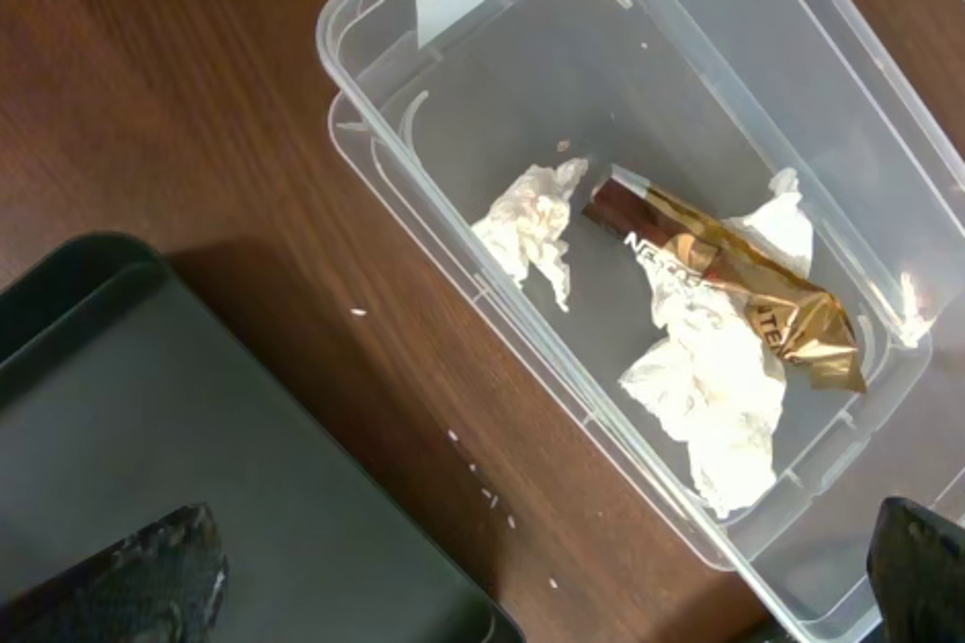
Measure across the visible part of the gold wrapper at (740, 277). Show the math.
Actual span ≈ 15.6 cm
Edge pixels: (609, 179), (859, 367)
Span in pixels = √((859 − 609)² + (367 − 179)²) = 313 px
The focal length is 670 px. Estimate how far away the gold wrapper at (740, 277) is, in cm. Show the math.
Depth = focal length × actual span ÷ span in pixels = 670 × 15.6 ÷ 313 = 33.4 cm
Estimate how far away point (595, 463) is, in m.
0.352
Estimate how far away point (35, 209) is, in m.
0.298
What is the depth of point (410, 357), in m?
0.333
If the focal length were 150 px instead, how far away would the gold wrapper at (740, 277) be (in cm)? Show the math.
Depth = focal length × actual span ÷ span in pixels = 150 × 15.6 ÷ 313 = 7.5 cm
